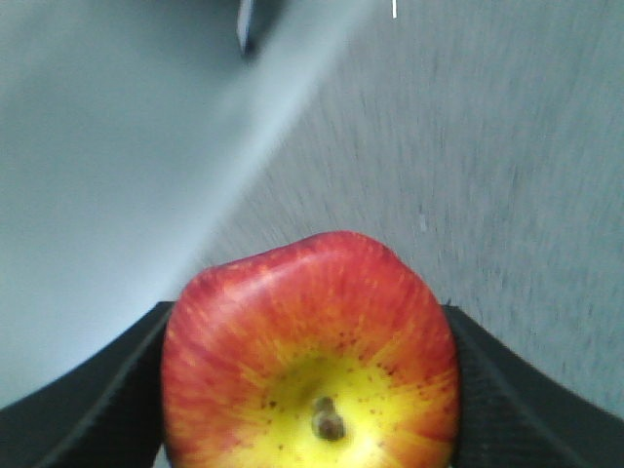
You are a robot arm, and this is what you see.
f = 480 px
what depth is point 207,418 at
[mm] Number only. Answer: 91
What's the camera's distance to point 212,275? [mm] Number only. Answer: 101
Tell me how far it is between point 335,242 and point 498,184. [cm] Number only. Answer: 30.4
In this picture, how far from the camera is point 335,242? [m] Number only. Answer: 0.102
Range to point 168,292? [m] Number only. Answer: 0.345
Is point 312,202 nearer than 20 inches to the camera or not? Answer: Yep.
